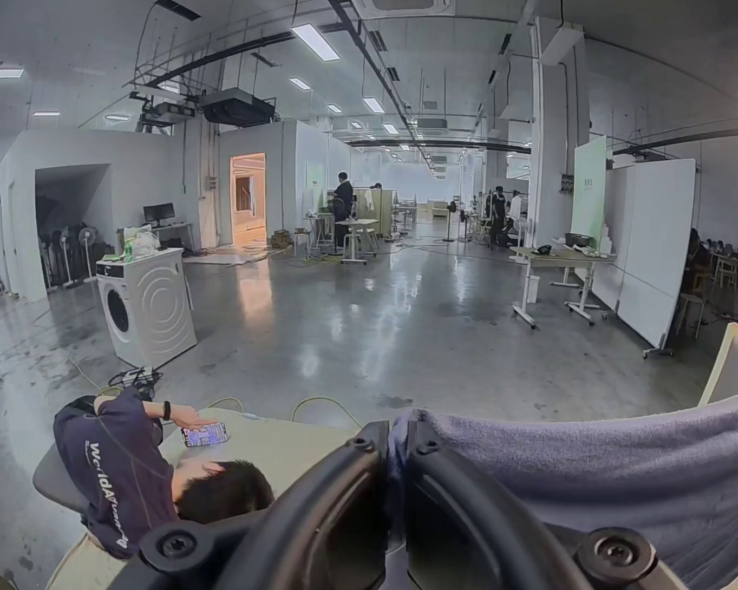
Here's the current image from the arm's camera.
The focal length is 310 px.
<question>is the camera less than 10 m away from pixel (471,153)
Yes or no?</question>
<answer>Yes</answer>
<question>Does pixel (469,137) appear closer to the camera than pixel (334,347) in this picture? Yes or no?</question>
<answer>No</answer>
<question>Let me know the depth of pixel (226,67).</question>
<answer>5.04 m</answer>
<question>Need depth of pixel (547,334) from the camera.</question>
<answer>2.57 m</answer>
